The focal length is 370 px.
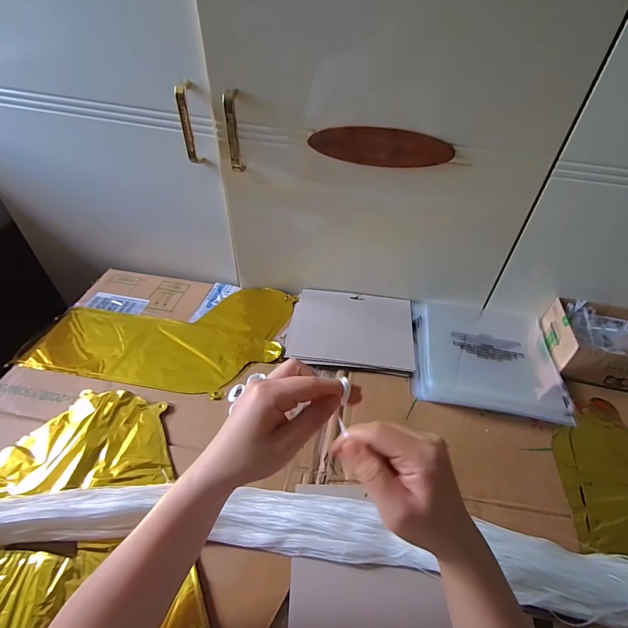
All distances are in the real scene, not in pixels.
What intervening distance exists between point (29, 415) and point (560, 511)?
0.684 m

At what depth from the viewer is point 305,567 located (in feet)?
1.230

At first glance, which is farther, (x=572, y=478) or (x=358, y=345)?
(x=358, y=345)

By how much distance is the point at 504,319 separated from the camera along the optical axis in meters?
0.661

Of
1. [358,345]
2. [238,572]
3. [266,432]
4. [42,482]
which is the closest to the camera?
[266,432]

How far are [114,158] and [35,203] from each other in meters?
0.176

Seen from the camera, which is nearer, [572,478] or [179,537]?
[179,537]

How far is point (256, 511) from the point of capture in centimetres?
39.7

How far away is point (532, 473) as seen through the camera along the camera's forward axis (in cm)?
45.1

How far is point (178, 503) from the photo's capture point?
25.5 cm

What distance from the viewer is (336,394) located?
27.3cm

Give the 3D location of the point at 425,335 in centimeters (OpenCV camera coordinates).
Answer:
(19.0, 3.8, 60.5)

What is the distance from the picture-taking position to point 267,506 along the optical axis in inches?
15.73

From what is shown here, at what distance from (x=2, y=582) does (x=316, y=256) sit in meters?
0.591

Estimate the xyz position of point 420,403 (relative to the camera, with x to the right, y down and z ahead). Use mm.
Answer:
(158, 132, 522)

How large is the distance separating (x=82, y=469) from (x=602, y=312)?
0.813 meters

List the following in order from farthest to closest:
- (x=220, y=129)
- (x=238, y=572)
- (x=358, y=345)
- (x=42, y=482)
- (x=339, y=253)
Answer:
(x=339, y=253), (x=358, y=345), (x=220, y=129), (x=42, y=482), (x=238, y=572)

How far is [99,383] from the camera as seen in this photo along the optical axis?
1.748ft

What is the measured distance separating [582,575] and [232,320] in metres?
0.568

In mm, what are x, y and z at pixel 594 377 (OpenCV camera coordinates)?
(440, 100, 544)

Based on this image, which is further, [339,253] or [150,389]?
[339,253]

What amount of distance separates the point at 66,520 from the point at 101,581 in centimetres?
14.8

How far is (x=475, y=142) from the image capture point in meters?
0.639
